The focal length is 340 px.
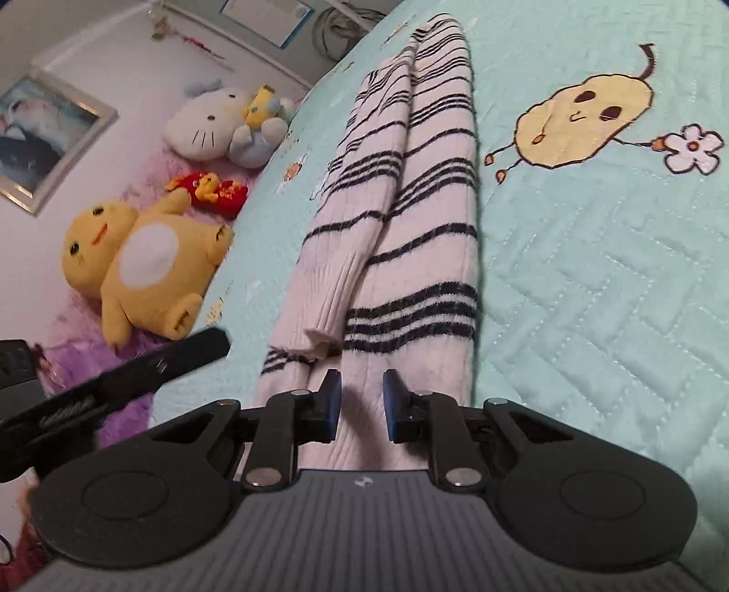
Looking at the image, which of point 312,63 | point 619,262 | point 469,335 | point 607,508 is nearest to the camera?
point 607,508

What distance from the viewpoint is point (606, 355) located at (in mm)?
96

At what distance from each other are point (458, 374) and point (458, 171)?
4.69 inches

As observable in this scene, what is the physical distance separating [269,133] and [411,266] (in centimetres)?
142.7

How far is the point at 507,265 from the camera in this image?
0.498 ft

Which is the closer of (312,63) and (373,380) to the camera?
(373,380)

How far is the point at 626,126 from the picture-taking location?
4.59 inches

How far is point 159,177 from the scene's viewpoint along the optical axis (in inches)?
49.88

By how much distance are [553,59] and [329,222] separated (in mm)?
219

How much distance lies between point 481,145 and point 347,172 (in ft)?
0.348

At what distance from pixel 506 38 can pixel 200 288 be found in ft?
3.309

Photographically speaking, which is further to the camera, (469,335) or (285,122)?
(285,122)

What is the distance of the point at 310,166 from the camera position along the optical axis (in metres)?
0.620

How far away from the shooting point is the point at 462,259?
0.152m

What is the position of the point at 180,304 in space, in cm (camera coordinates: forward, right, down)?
(91.3, -55.6, 1.8)

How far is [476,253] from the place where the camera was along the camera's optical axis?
15.6cm

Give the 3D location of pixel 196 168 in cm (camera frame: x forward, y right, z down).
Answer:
(135.6, -79.0, -60.4)

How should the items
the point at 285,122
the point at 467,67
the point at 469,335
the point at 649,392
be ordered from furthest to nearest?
1. the point at 285,122
2. the point at 467,67
3. the point at 469,335
4. the point at 649,392

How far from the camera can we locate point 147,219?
3.191ft

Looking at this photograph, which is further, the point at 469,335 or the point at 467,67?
the point at 467,67

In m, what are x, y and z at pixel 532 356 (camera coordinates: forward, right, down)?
(0.121, 0.066, 0.023)

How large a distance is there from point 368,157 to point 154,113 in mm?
1951

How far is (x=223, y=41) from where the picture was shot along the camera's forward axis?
1.885 metres
